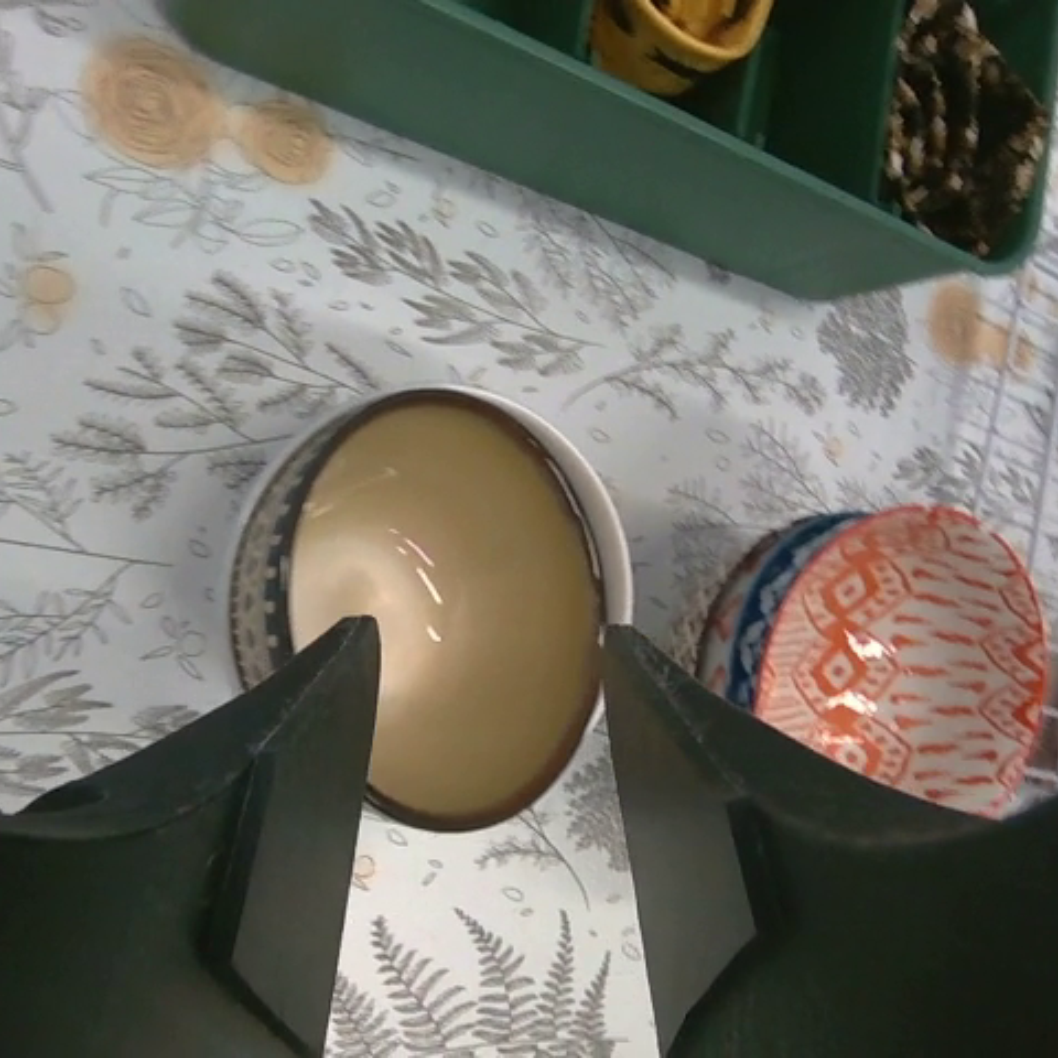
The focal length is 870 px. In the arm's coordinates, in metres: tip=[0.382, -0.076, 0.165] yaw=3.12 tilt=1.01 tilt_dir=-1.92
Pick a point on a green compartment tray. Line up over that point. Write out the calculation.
Green compartment tray: at (750, 175)
Where the gripper would land: (289, 612)
Gap right in the picture ≈ 0.118 m
Gap up in the picture ≈ 0.135 m
Picture right, in the arm's axes = (cos(yaw), sin(yaw)) = (cos(3.12), sin(3.12)) = (-1.000, 0.022)
Picture up, in the arm's axes = (-sin(yaw), cos(yaw)) = (-0.022, -1.000)
Move = gap right · picture right + gap up · picture up = 0.118 · (-1.000, 0.022) + 0.135 · (-0.022, -1.000) = (-0.121, -0.132) m
Goal = tip + move = (0.382, -0.076) + (-0.121, -0.132) = (0.261, -0.208) m
Distance to move = √((-0.121)² + (-0.132)²) = 0.179 m
Already lined up (within 0.02 m)? 0.179 ≥ 0.02, so no
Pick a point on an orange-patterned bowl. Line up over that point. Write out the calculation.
Orange-patterned bowl: at (907, 644)
Where the gripper would land: (289, 612)
Gap right in the picture ≈ 0.207 m
Gap up in the picture ≈ -0.013 m
Picture right, in the arm's axes = (cos(yaw), sin(yaw)) = (cos(3.12), sin(3.12)) = (-1.000, 0.022)
Picture up, in the arm's axes = (-sin(yaw), cos(yaw)) = (-0.022, -1.000)
Move = gap right · picture right + gap up · picture up = 0.207 · (-1.000, 0.022) + (-0.013) · (-0.022, -1.000) = (-0.207, 0.018) m
Goal = tip + move = (0.382, -0.076) + (-0.207, 0.018) = (0.175, -0.058) m
Distance to move = √((-0.207)² + 0.018²) = 0.208 m
Already lined up (within 0.02 m)? 0.208 ≥ 0.02, so no
